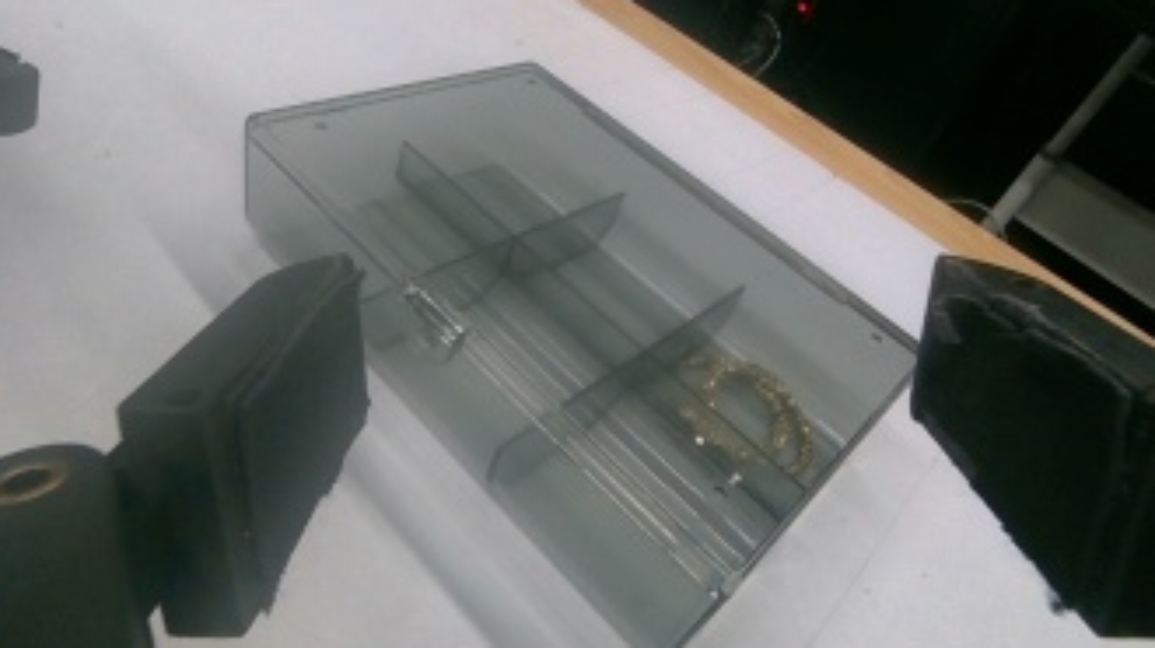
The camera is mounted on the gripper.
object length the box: 0.194 meters
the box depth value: 0.245 meters
